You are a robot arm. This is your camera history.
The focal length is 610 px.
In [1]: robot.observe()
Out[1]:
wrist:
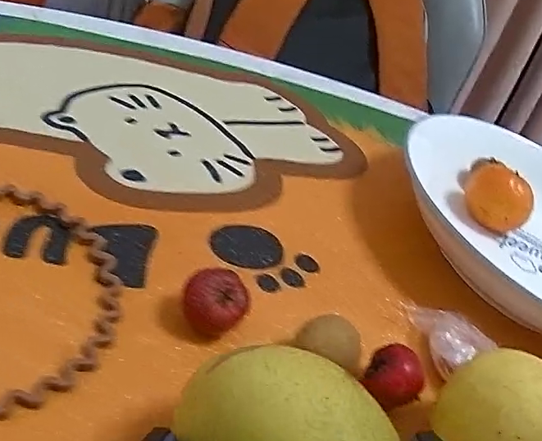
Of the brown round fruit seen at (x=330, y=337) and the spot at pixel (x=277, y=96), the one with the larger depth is the spot at pixel (x=277, y=96).
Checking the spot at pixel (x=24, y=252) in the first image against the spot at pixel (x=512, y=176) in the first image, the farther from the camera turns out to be the spot at pixel (x=512, y=176) in the first image.
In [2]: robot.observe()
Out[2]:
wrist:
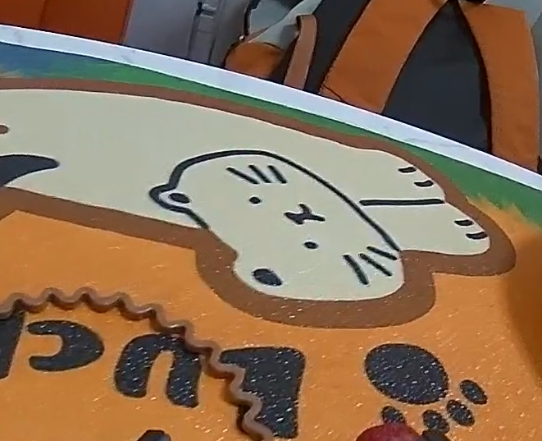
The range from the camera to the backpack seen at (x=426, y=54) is 64.0 cm.
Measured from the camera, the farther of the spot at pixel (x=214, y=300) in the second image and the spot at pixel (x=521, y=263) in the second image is the spot at pixel (x=521, y=263) in the second image.
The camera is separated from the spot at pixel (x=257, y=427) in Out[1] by 12.5 cm.
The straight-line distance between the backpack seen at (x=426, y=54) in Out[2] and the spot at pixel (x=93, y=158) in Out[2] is 45.5 cm.
